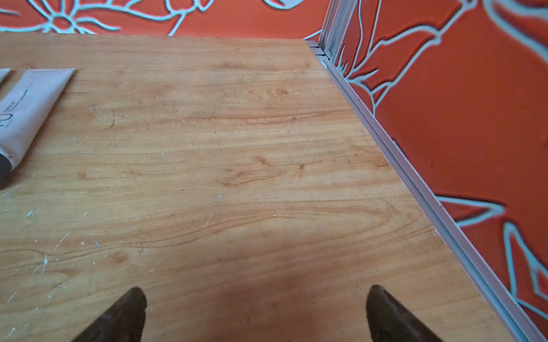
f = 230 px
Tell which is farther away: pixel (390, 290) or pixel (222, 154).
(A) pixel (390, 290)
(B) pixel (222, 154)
B
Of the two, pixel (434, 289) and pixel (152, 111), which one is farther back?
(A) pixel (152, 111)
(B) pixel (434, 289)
A
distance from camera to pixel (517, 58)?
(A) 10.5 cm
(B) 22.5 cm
B
